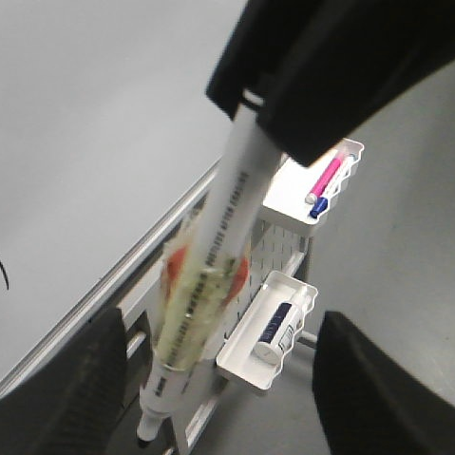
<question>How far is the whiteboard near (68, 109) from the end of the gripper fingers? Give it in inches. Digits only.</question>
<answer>7.5</answer>
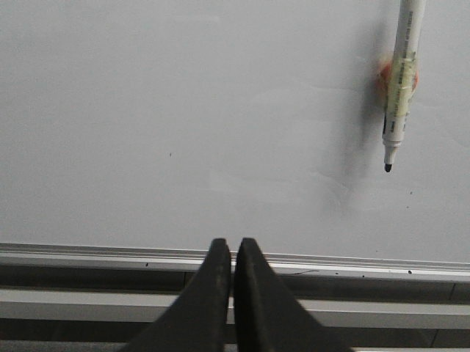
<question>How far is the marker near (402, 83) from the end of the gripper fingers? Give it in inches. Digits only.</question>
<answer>7.8</answer>
